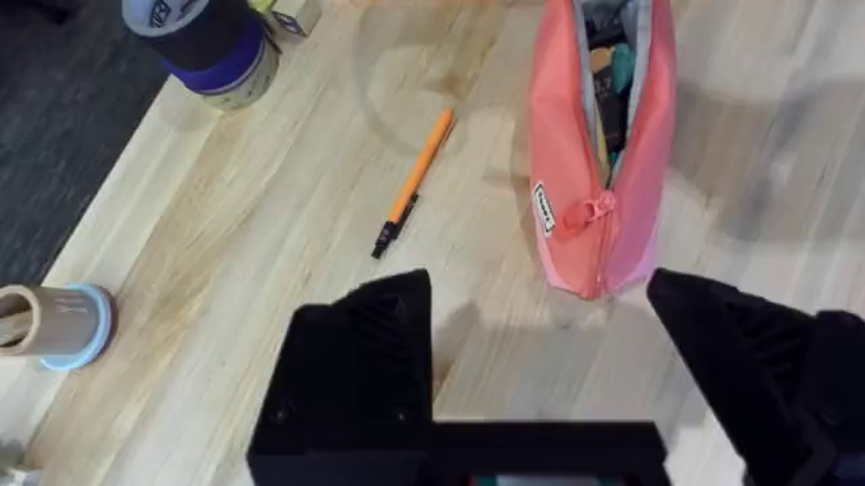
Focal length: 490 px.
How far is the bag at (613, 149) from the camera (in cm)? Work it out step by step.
Real size: about 9.0 cm
Edge pixels: (530, 149), (669, 149)
Apparent size = 669 - 530 = 139 px
Distance = focal length * real size / apparent size = 490 * 9.0 / 139 = 31.7 cm
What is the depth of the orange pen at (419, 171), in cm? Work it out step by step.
Real size: about 14.4 cm
Edge pixels: (376, 258), (451, 110)
Apparent size = sqrt((451 - 376)^2 + (258 - 110)^2) = 166 px
Distance = focal length * real size / apparent size = 490 * 14.4 / 166 = 42.5 cm
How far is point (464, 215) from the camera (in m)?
0.408
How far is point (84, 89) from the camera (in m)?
1.641
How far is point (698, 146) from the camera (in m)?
0.380
